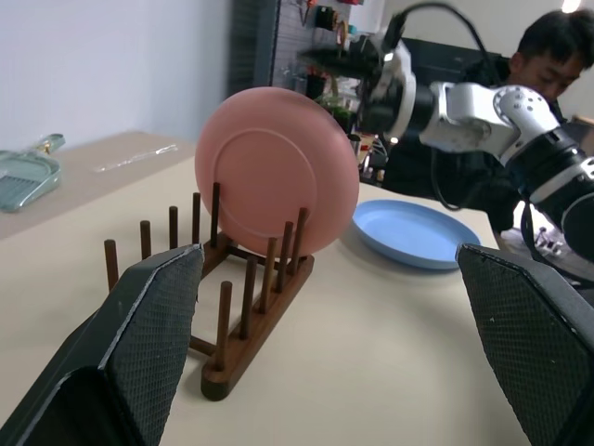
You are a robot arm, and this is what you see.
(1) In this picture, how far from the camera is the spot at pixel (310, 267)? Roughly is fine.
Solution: approximately 41 centimeters
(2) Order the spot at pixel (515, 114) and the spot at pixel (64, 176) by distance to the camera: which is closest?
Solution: the spot at pixel (515, 114)
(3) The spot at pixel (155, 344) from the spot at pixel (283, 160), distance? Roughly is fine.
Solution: approximately 29 centimeters
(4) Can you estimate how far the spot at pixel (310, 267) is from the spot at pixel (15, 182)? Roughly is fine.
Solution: approximately 44 centimeters
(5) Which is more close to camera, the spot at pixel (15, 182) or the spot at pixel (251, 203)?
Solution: the spot at pixel (251, 203)
